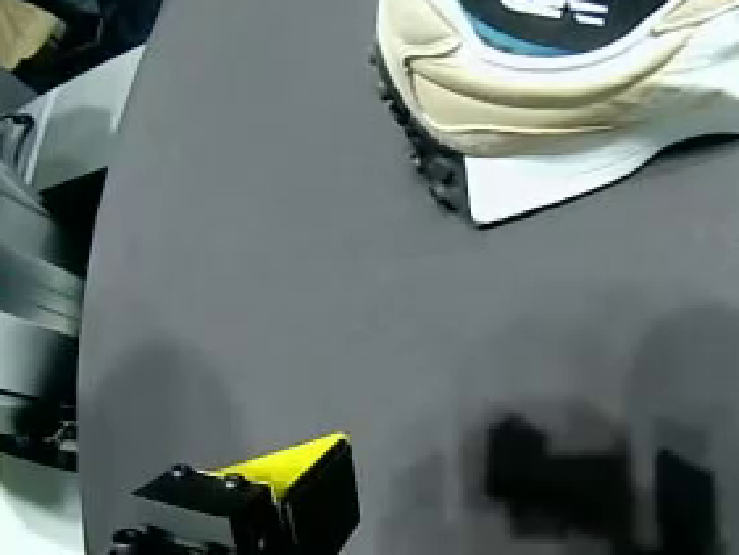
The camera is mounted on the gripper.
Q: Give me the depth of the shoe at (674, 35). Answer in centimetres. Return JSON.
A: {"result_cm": 13.9}
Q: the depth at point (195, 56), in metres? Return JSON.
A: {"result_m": 0.363}
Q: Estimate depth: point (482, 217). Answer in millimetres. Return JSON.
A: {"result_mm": 231}
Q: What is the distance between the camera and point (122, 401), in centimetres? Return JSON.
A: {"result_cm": 30.3}
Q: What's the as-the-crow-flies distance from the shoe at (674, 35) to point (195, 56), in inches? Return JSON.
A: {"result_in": 12.7}
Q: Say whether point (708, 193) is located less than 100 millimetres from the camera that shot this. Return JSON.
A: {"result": false}
